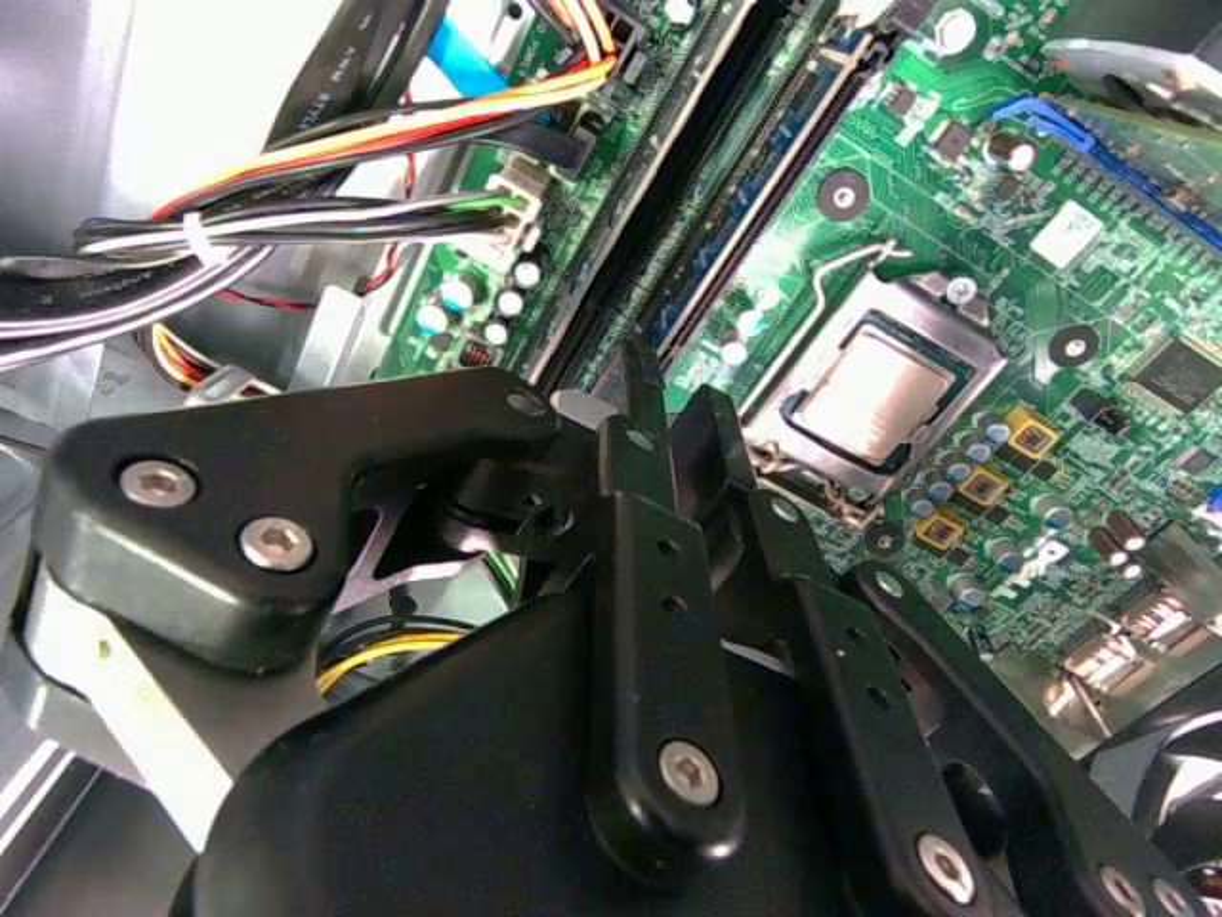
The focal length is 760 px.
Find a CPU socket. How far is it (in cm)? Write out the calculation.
Pixel: (863, 400)
Endpoints: (783, 480), (950, 307)
Size in pixels = √((950 - 783)² + (480 - 307)²) = 240 px
Real size ≈ 6.3 cm
Distance from the camera = focal length × real size / size in pixels = 760 × 6.3 / 240 = 19.9 cm
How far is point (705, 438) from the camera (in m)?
0.148
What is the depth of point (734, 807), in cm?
6.4
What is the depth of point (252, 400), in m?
0.088
